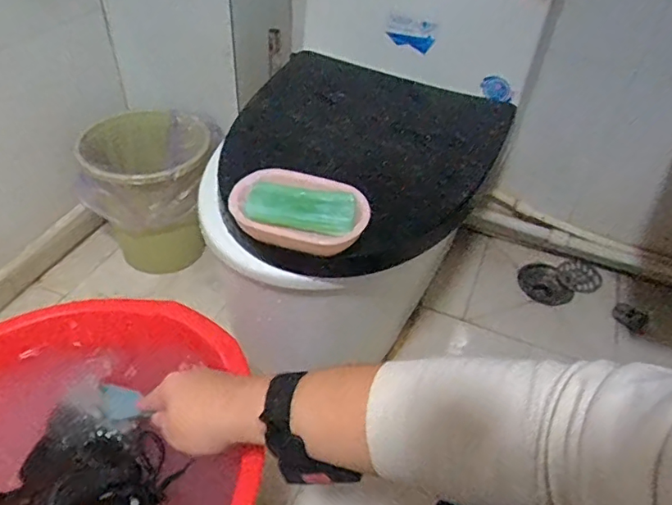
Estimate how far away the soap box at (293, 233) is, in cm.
59.1
